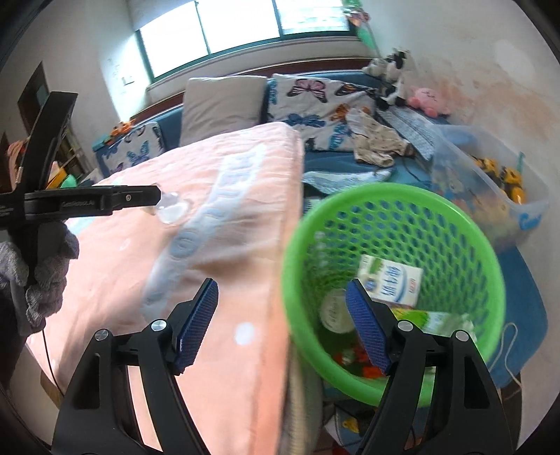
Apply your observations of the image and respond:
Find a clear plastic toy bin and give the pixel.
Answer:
[490, 175]

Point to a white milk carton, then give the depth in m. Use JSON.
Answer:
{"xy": [391, 280], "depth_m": 0.298}

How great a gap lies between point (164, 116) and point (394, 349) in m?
1.581

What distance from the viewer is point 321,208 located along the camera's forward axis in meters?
0.256

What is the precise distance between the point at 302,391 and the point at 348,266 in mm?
234

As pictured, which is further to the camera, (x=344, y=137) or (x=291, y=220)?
(x=344, y=137)

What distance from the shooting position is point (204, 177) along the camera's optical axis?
406 mm

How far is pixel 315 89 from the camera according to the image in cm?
97.7

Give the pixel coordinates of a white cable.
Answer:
[508, 350]

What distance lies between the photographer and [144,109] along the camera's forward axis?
53.98 inches

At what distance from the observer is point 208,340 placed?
18.2cm

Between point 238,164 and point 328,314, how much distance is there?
12.87 inches

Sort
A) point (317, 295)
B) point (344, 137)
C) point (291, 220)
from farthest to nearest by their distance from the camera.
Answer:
point (344, 137) → point (317, 295) → point (291, 220)

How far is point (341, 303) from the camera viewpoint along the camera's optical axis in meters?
0.330

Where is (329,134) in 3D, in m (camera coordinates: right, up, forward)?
(0.234, 0.446, 0.981)

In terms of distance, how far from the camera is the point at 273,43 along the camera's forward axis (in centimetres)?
134.8

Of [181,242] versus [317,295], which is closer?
[181,242]

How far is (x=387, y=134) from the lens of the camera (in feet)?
2.822

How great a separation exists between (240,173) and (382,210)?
255mm

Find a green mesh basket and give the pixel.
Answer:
(396, 195)

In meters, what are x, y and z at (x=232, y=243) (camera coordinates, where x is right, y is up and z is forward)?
(-0.062, -0.022, 0.265)
